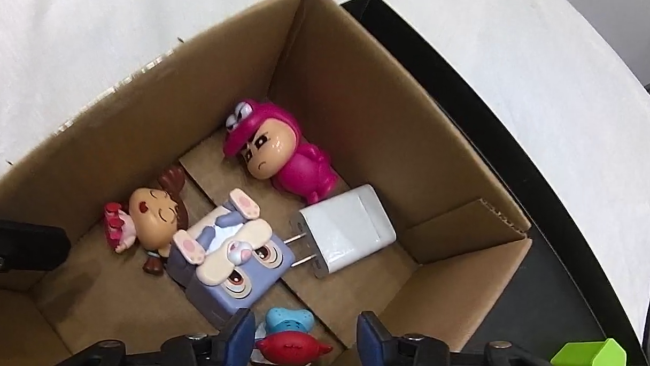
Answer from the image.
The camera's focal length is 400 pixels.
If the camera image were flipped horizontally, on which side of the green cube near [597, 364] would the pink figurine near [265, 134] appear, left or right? Right
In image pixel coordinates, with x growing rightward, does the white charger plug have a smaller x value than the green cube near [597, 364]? Yes
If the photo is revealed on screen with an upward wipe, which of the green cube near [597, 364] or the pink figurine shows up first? The green cube
